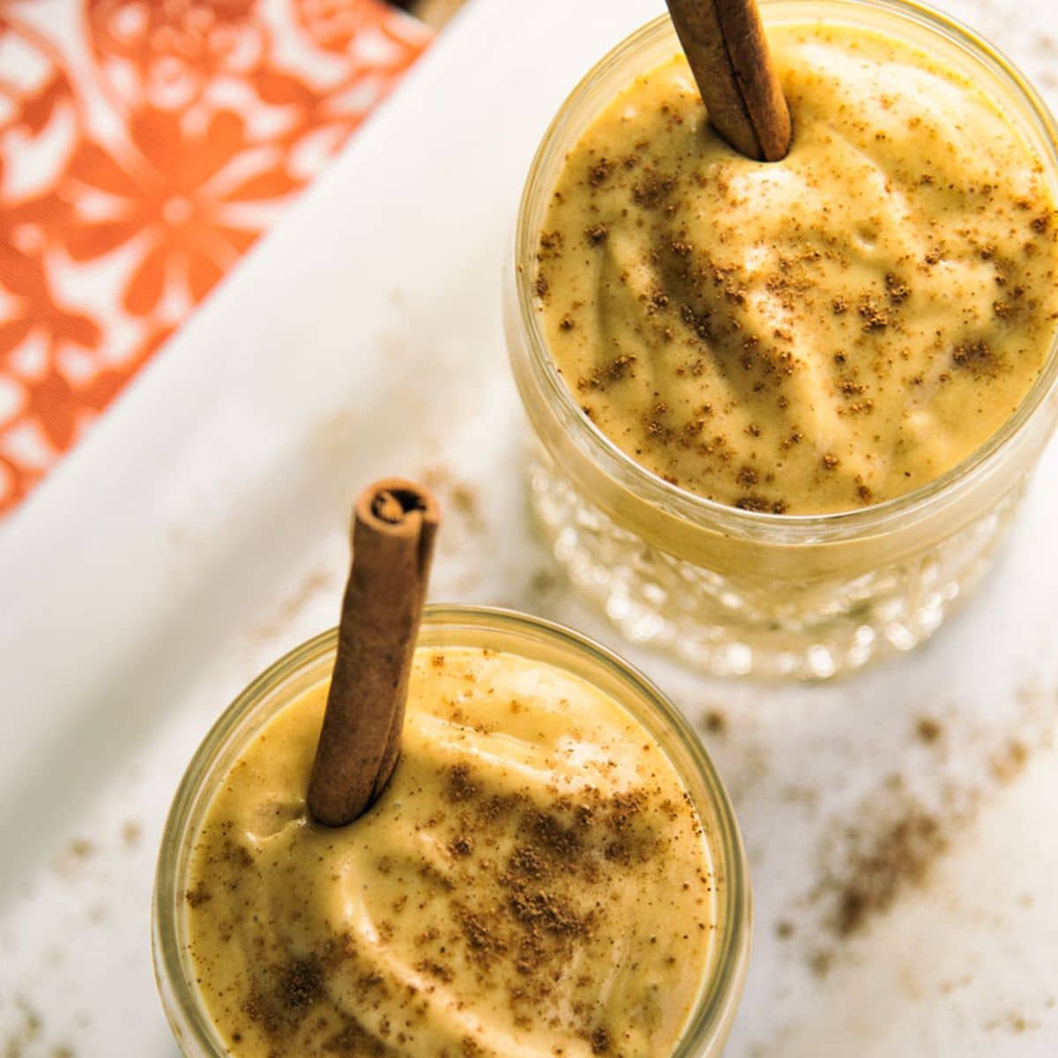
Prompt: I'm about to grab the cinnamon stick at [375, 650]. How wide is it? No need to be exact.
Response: 1 centimeter

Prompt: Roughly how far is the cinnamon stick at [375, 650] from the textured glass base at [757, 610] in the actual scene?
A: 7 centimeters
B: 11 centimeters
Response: B

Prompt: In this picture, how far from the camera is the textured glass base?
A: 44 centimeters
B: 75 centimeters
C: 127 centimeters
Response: A

